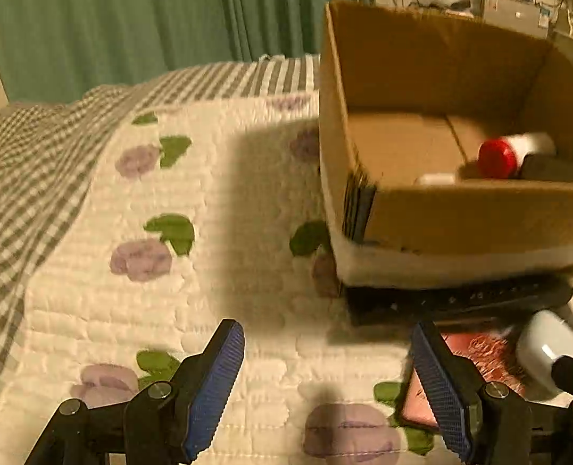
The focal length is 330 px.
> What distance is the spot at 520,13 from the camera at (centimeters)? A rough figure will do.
~103cm.
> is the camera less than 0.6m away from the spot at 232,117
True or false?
True.
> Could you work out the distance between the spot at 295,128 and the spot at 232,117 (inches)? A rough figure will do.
~3in.
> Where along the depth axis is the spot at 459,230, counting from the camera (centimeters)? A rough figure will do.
~12cm.
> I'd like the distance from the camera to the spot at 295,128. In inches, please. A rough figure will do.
~11in.
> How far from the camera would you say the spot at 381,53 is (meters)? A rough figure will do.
~0.23m.
